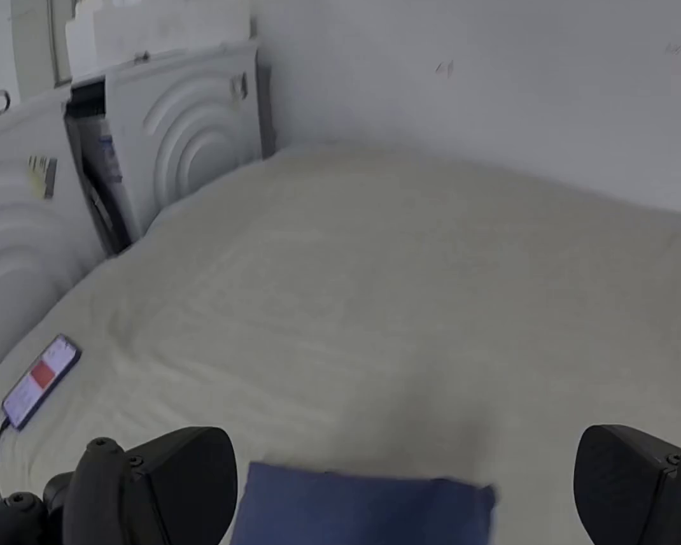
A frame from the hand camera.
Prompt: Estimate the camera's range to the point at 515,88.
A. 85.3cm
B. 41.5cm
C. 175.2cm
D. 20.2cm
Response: A.

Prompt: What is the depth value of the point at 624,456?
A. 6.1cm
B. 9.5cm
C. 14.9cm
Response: A.

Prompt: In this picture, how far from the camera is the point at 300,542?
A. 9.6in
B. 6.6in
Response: A.

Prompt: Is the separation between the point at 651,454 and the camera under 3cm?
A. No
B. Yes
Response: A.

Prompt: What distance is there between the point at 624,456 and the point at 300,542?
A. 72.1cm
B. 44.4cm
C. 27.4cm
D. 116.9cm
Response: C.

